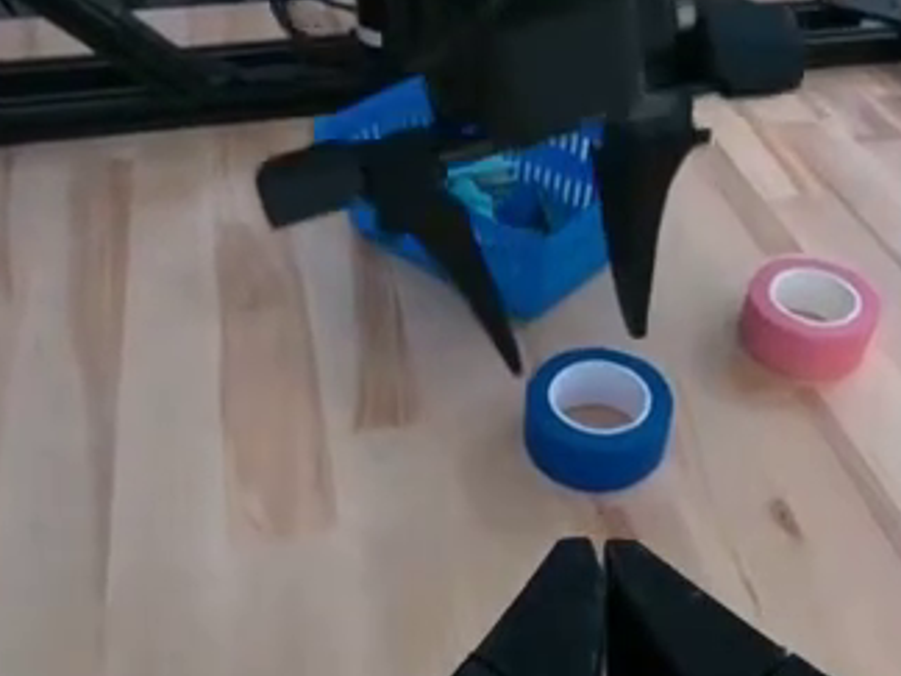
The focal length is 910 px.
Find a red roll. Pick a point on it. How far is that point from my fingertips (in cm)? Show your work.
Where the fingertips would meet: pixel (620, 589), depth ≈ 10.9 cm
Red roll: pixel (810, 310), depth ≈ 44.3 cm
Ahead = object depth − fingertip depth = 44.3 − 10.9 = 33.4 cm
Right of the fingertips ≈ 12.5 cm
Down from the fingertips ≈ -7.9 cm
Total distance = √(ahead² + right² + down²) = √(33.4² + 12.5² + (-7.9)²) = 36.5 cm
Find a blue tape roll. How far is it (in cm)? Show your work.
Position in the image: (596, 457)
Edge pixels: (526, 420), (671, 420)
Size in the image = 671 − 526 = 145 px
Real size ≈ 5.8 cm
Distance from the camera = focal length × real size / size in the image = 910 × 5.8 / 145 = 36.4 cm
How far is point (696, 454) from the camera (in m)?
0.38
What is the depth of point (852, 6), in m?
0.67
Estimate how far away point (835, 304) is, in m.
0.43
